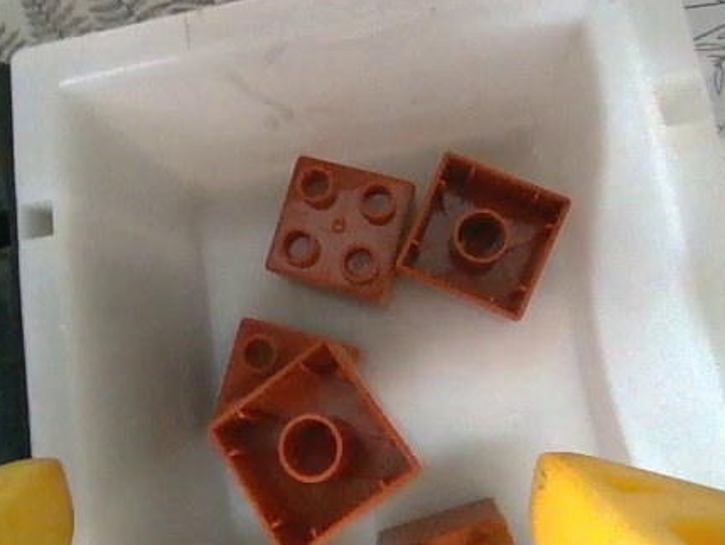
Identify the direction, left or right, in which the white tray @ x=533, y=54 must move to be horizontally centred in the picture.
left
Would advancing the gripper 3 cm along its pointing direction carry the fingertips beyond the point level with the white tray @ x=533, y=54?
nope
